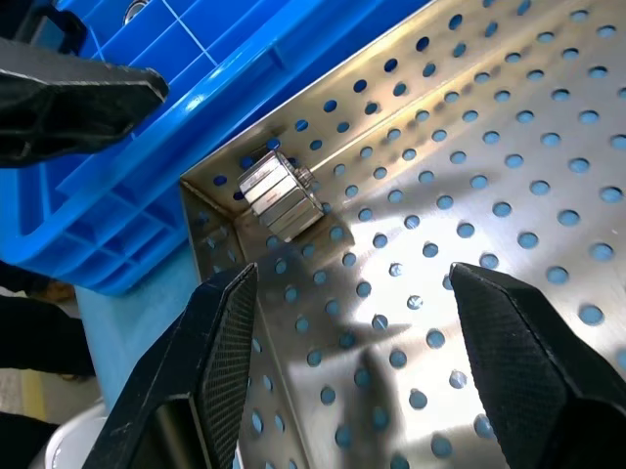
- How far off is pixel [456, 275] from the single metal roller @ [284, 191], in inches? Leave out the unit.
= 3.5
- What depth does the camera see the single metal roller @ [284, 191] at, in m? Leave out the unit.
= 0.169
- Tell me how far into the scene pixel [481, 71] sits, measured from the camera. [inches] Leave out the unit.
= 7.0
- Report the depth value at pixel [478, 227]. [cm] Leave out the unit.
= 15.1
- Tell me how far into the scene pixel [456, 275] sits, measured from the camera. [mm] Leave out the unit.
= 100
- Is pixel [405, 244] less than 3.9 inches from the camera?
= no
